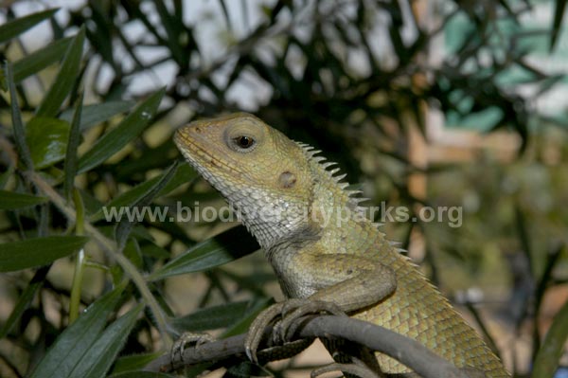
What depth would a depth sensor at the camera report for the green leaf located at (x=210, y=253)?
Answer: ~20.9cm
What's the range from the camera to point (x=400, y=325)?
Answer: ~20.6cm
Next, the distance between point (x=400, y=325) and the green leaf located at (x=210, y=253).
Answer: ~3.9cm
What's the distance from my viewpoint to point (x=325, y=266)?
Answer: ~21.1cm
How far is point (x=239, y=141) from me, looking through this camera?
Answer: ~22.8cm
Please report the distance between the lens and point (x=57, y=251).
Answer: ~19.1cm
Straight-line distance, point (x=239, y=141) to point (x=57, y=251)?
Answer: ~5.3cm
